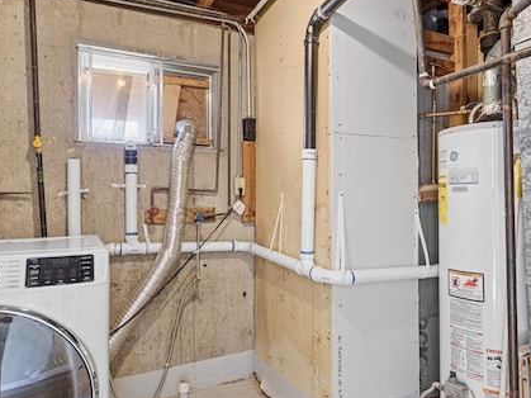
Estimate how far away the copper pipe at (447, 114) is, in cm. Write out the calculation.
Edge pixels: (418, 117), (470, 111)
Actual size ≈ 28.1 cm
Apparent size = √((470 − 418)² + (117 − 111)²) = 52 px
Focal length ≈ 380 px
Distance from the camera = focal length × actual size / apparent size = 380 × 28.1 / 52 = 205.3 cm
